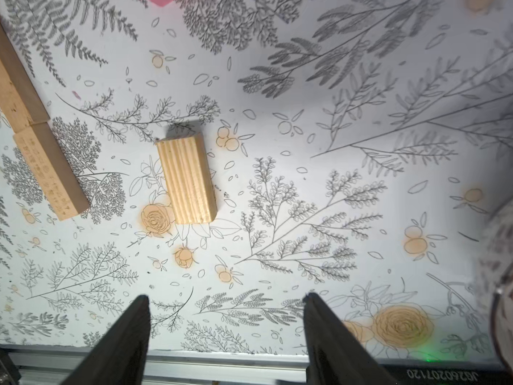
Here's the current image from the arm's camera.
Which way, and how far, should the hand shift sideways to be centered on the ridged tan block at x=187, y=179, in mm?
28 millimetres left, roughly.

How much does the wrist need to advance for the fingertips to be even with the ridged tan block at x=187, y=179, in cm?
The ridged tan block at x=187, y=179: 9.2 centimetres.

